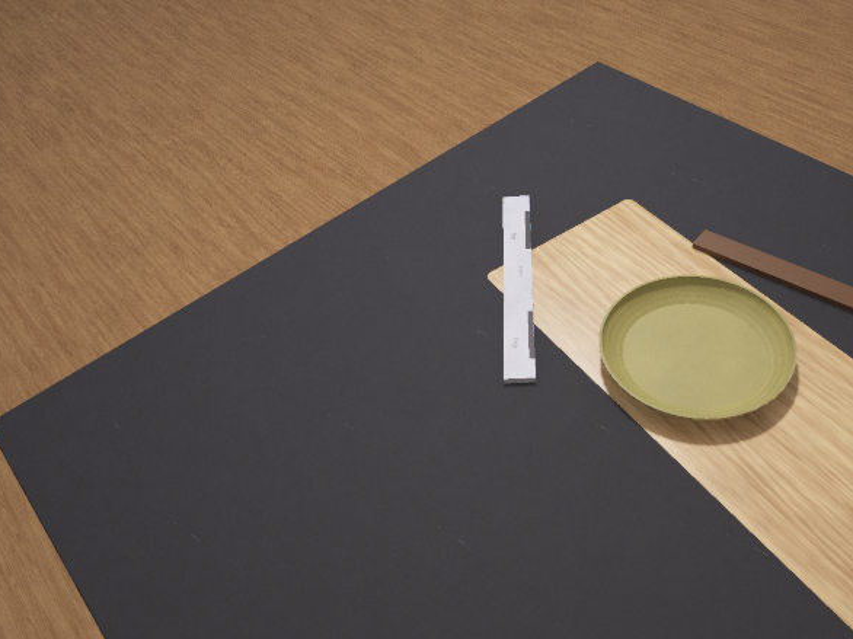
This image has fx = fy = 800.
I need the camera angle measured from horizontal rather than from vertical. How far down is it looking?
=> 46 degrees
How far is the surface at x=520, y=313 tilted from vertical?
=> 90 degrees
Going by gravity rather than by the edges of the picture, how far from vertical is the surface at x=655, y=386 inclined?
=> 90 degrees
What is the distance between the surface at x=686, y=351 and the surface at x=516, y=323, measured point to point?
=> 18 cm
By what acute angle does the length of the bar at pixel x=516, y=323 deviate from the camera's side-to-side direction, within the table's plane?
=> 86 degrees
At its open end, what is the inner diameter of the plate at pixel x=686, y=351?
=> 19 cm
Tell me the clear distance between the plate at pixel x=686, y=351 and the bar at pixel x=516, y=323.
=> 7 cm
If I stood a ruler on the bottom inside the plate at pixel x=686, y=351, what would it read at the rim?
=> 2 cm
